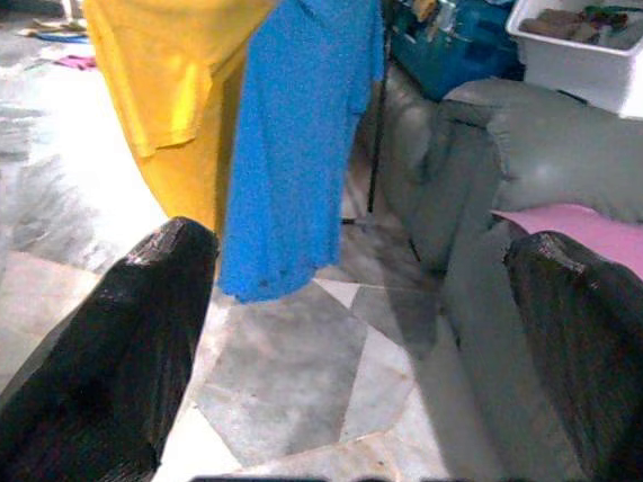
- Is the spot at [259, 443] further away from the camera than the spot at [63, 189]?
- No.
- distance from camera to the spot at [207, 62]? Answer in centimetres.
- 75.0 cm.
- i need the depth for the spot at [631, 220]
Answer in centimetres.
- 85.5 cm.
